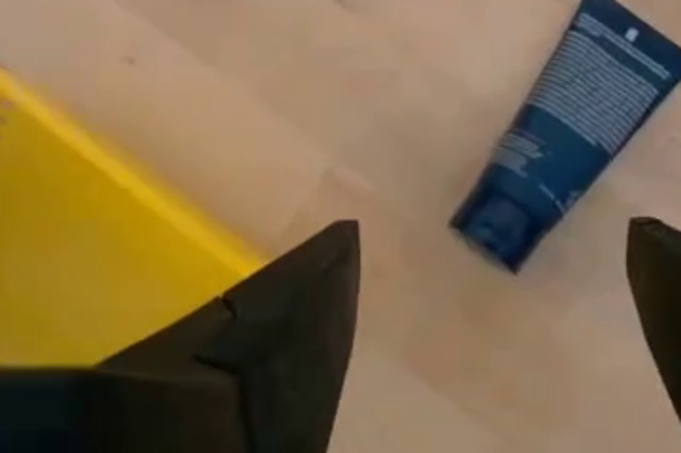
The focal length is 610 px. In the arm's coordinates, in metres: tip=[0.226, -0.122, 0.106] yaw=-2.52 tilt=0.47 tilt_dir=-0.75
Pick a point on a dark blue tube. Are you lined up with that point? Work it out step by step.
Dark blue tube: pixel (568, 121)
Going straight down, the gripper lands at: (494, 223)
Gap right in the image ≈ 0.026 m
Gap up in the image ≈ 0.034 m
Image right, in the arm's axes = (cos(yaw), sin(yaw)) = (cos(-2.52), sin(-2.52)) = (-0.813, -0.582)
Image up, in the arm's axes = (-sin(yaw), cos(yaw)) = (0.582, -0.813)
Move = gap right × image right + gap up × image up = 0.026 × (-0.813, -0.582) + 0.034 × (0.582, -0.813) = (-0.001, -0.043) m
Goal = tip + move = (0.226, -0.122) + (-0.001, -0.043) = (0.225, -0.165) m
Distance to move = √((-0.001)² + (-0.043)²) = 0.043 m
Lined up (within 0.02 m)? 0.043 ≥ 0.02, so no
